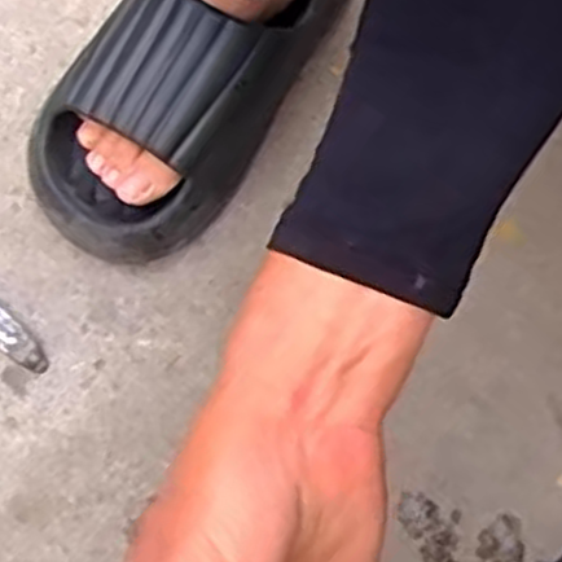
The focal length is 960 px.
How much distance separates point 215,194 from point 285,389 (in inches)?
10.55

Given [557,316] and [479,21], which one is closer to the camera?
[479,21]

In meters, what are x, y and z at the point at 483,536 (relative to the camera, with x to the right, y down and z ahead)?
(0.110, 0.140, 0.554)

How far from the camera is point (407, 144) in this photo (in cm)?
32.2

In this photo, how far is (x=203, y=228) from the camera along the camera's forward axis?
58.0cm

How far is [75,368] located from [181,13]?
214 millimetres

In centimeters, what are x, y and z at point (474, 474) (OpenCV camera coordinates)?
(10.8, 10.8, 56.4)

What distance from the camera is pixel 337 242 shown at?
0.321 m

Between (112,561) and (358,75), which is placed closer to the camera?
(358,75)

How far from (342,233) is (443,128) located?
4.8 centimetres

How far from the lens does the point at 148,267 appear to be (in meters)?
0.573

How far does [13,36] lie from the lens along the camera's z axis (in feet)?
1.991

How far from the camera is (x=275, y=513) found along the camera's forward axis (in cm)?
30.0

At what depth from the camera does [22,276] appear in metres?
0.565

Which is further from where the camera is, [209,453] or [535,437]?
[535,437]

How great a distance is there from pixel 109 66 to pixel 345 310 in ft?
0.945

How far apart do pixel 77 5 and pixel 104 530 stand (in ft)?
1.092

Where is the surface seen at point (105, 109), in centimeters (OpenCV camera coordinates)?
(-10.1, -9.9, 54.2)

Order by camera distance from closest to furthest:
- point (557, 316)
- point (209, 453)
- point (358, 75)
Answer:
point (209, 453) < point (358, 75) < point (557, 316)

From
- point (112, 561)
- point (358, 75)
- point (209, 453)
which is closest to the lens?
point (209, 453)

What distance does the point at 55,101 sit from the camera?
0.564 meters

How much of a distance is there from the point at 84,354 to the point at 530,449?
0.853 ft

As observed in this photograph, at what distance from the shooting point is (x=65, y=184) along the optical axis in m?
0.551
